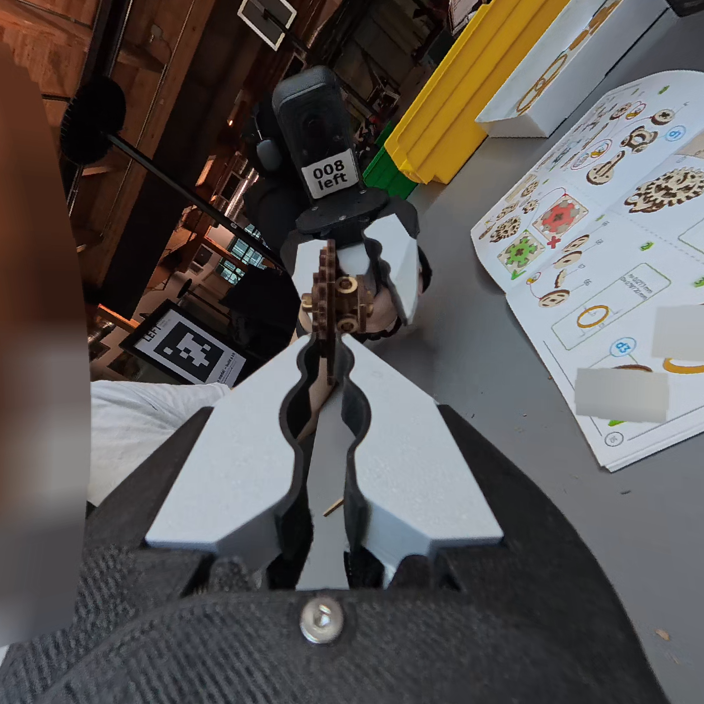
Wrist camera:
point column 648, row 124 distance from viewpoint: 23 cm.
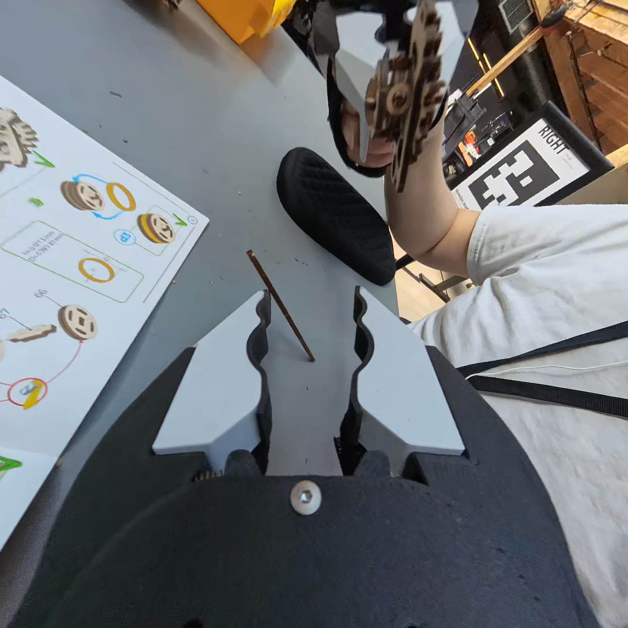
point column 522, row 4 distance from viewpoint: 438 cm.
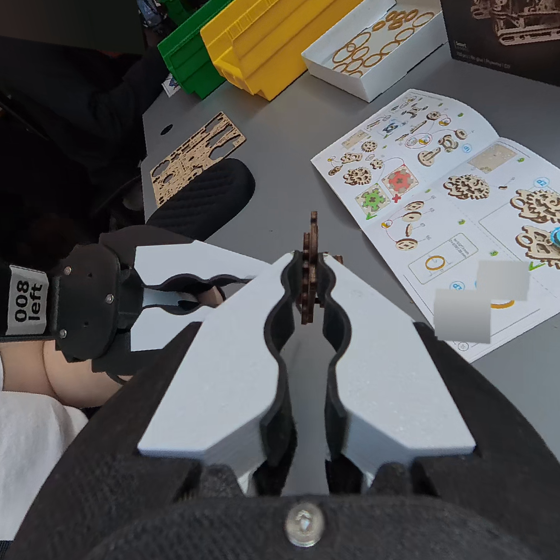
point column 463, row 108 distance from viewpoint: 30 cm.
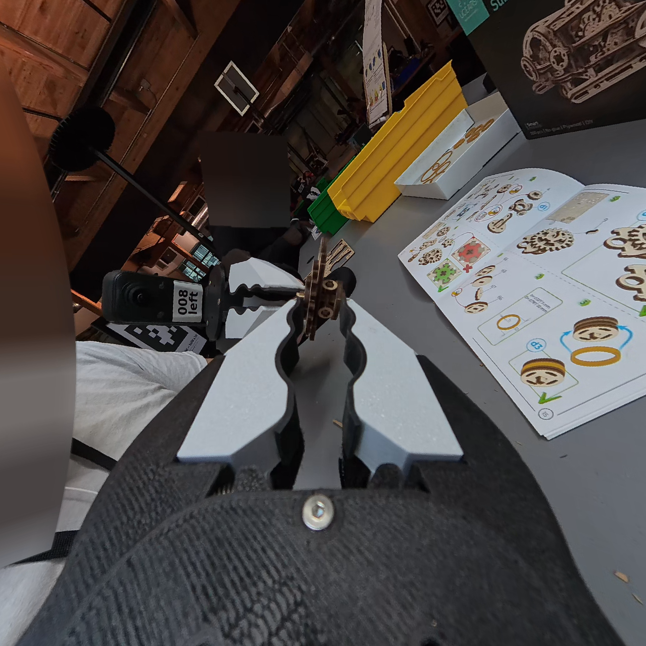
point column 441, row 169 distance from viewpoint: 48 cm.
